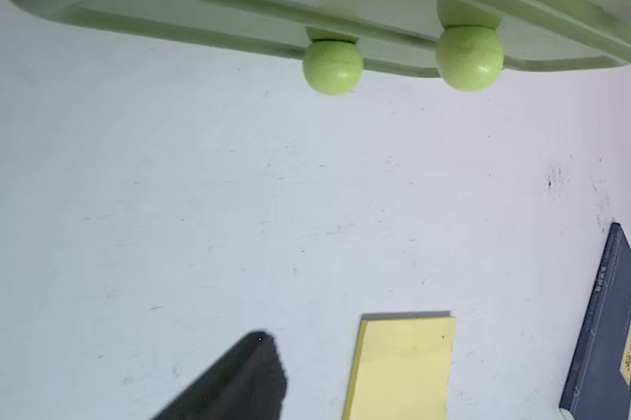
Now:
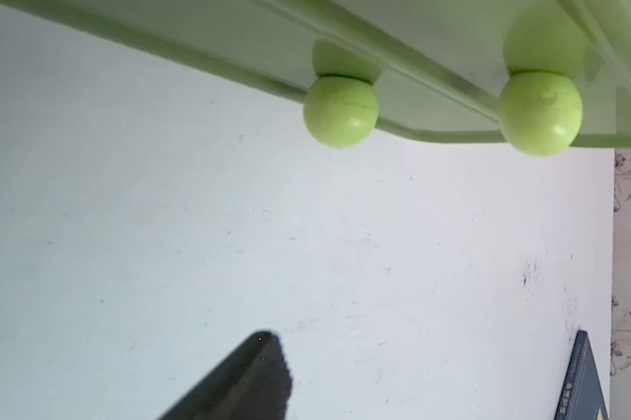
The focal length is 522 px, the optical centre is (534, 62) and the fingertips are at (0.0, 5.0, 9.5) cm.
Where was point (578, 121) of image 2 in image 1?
[499, 61]
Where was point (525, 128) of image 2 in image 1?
[454, 70]
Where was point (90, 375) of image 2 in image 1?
[183, 269]
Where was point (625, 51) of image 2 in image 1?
[511, 10]
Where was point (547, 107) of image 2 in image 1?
[467, 54]
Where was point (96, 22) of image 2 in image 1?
[133, 26]
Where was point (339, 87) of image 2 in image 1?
[326, 49]
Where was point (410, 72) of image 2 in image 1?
[366, 36]
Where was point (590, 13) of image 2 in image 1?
out of view
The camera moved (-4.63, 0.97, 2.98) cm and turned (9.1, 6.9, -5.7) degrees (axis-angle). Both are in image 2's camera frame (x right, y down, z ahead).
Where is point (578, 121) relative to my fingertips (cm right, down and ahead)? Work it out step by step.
In image 1: (499, 61)
Lens distortion: small
With the camera's turn undone = (499, 61) rotated by (-9.1, -6.9, 5.7) degrees = (430, 138)
Shift in x = 430 - 578 = -148 px
Pixels from centre = 430 - 534 = -104 px
Depth = (focal length * move right - pixels from centre * move ahead) / shift = (522 * (-4.63) - (-104) * 2.98) / (-148) = (-2416.86 - (-309.92)) / (-148) = -2106.94 / (-148) = 14.2 cm
Right of the camera = (x - centre x) * depth / focal length = (578 - 534) * 14.2 / 522 = 1.2 cm
Down from the camera = (y - centre y) * depth / focal length = (121 - 62) * 14.2 / 522 = 1.6 cm
Offset = (right, down, depth) - fingertips = (1.2, 1.6, 14.2) - (0.0, 5.0, 9.5) = (1.2, -3.4, 4.7) cm
Between the fingers? no
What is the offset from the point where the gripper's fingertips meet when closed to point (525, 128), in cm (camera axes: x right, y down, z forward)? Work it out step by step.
In image 1: (454, 70)
Lens distortion: small
With the camera's turn undone = (454, 70) rotated by (-9.1, -6.9, 5.7) degrees = (382, 144)
Shift in x = 382 - 525 = -143 px
Pixels from centre = 382 - 534 = -152 px
Depth = (focal length * move right - pixels from centre * move ahead) / shift = (522 * (-4.63) - (-152) * 2.98) / (-143) = (-2416.86 - (-452.96)) / (-143) = -1963.9 / (-143) = 13.7 cm
Right of the camera ~ -0.3 cm
Down from the camera ~ 1.6 cm
Offset = (right, down, depth) - fingertips = (-0.3, 1.6, 13.7) - (0.0, 5.0, 9.5) = (-0.3, -3.4, 4.2) cm
Between the fingers? no
